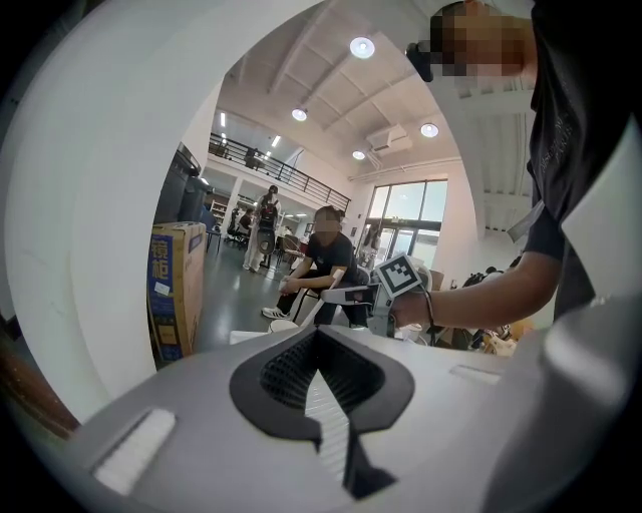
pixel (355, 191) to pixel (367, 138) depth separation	2.32 m
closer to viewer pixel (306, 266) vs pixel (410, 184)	Pixel (306, 266)
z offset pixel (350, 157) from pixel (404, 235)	0.95 m
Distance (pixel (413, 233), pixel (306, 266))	5.27 m
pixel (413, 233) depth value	5.00 m
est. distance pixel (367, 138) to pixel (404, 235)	4.04 m
